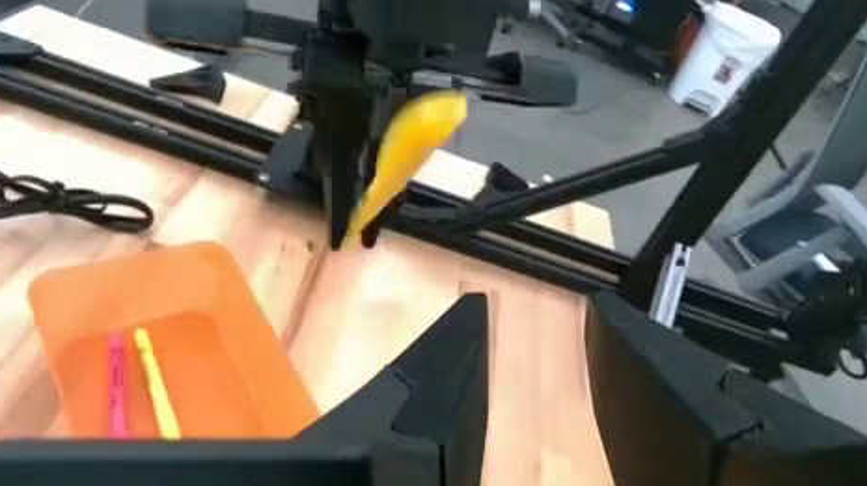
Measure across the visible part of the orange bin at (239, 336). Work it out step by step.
Actual span ≈ 14.8 cm
Edges: (53, 376), (272, 331)
Apparent span = √((272 − 53)² + (376 − 331)²) = 224 px
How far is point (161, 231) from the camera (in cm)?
53.0
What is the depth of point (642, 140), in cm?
336.9
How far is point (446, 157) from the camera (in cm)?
79.8
